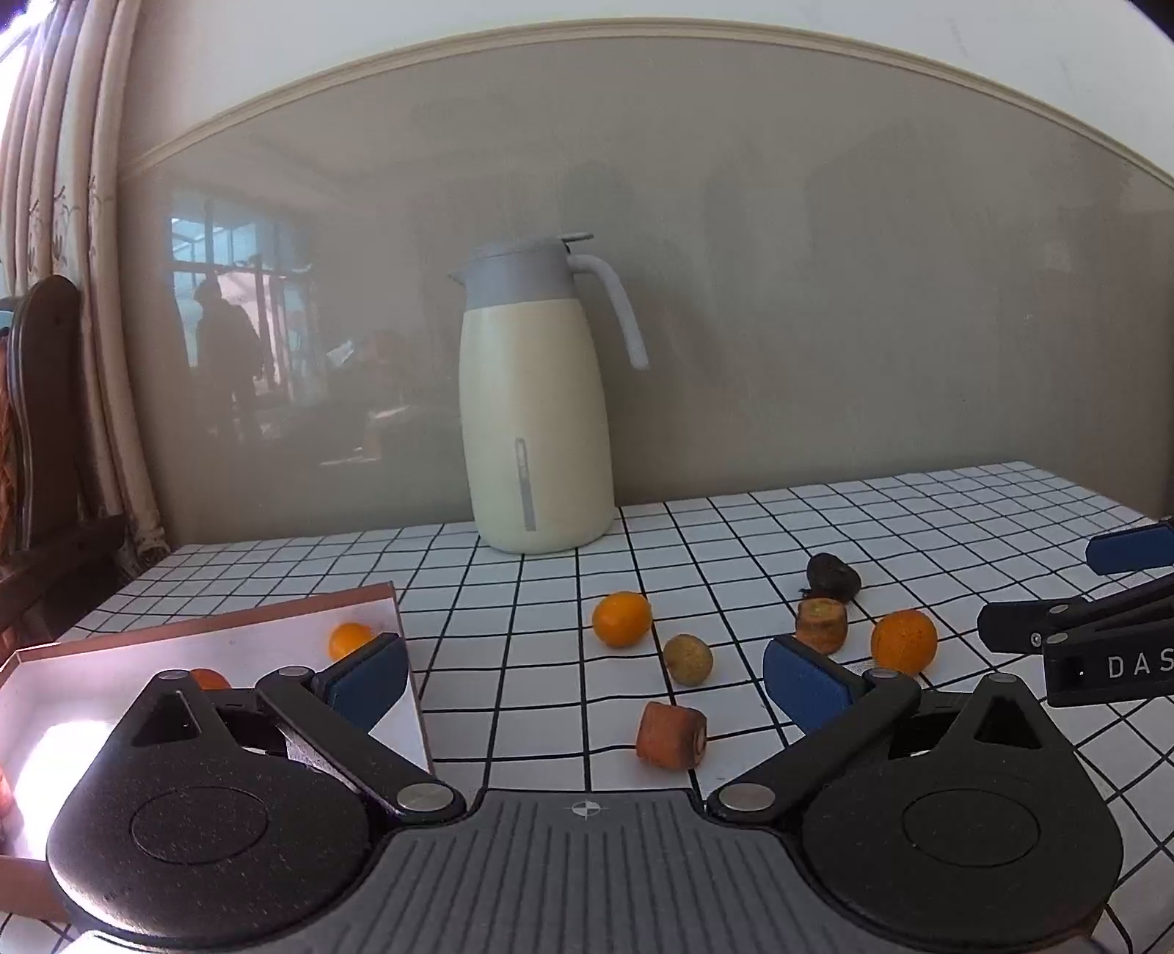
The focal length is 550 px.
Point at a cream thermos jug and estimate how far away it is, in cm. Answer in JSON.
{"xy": [532, 389], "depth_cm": 44.5}
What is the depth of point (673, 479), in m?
0.61
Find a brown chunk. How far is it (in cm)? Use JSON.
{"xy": [670, 740], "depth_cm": 21.8}
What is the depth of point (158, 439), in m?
0.58
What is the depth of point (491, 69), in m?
0.47
